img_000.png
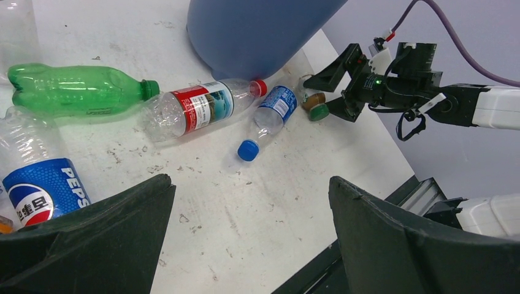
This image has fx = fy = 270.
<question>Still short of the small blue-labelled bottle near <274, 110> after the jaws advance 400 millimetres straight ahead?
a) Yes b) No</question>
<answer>b)</answer>
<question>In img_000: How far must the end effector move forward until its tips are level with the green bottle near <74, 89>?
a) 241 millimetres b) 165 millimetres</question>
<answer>b)</answer>
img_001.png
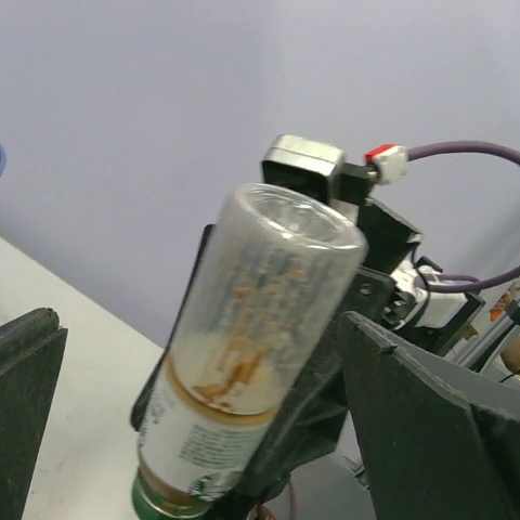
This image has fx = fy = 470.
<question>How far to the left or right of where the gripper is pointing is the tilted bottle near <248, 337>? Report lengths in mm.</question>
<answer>right by 17 millimetres</answer>
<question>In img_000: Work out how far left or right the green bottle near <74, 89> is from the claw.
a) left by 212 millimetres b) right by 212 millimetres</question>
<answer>a)</answer>
